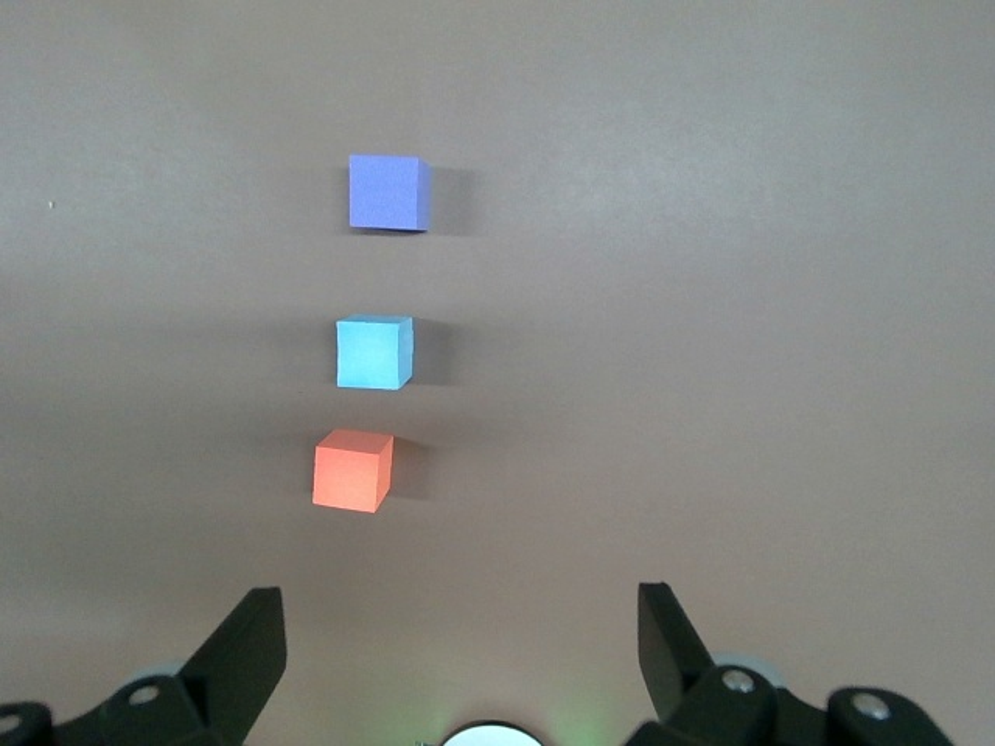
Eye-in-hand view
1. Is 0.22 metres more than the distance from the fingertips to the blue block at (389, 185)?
nope
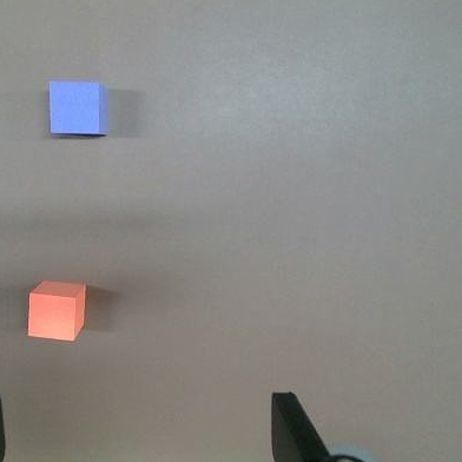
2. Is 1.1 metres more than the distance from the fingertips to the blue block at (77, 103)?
yep
